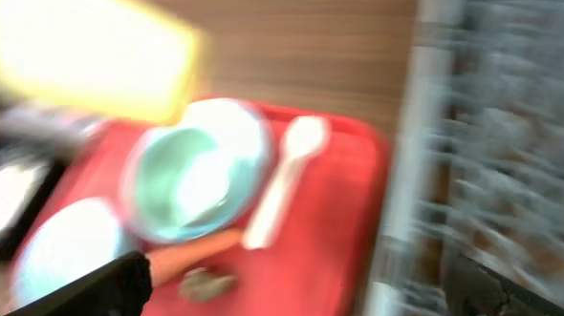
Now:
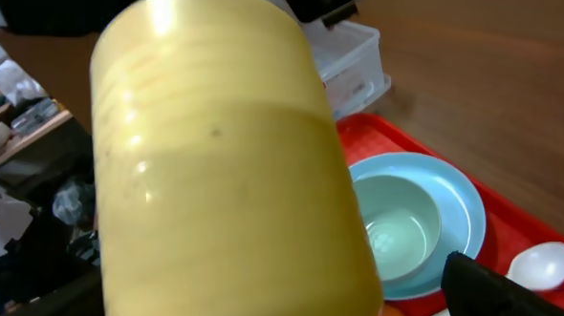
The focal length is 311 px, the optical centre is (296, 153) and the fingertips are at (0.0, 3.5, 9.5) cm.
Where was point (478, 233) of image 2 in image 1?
[260, 140]
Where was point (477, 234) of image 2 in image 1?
[260, 141]
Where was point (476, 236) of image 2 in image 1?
[260, 143]
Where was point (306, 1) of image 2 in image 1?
out of view
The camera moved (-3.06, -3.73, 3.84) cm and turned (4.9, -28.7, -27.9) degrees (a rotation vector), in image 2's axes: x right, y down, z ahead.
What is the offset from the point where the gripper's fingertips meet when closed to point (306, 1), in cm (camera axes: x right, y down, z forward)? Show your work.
Match in image 1: out of view, so can't triangulate
Estimated depth ≈ 17.1 cm
Right of the camera = (x - centre x) · depth / focal length = (306 - 296) · 17.1 / 311 = 0.5 cm
Down from the camera = (y - centre y) · depth / focal length = (1 - 153) · 17.1 / 311 = -8.4 cm
Offset = (right, down, depth) - fingertips = (0.5, -8.4, 17.1) - (0.0, 3.5, 9.5) = (0.5, -11.9, 7.6) cm
If I closed now, would that point be between the fingertips? no
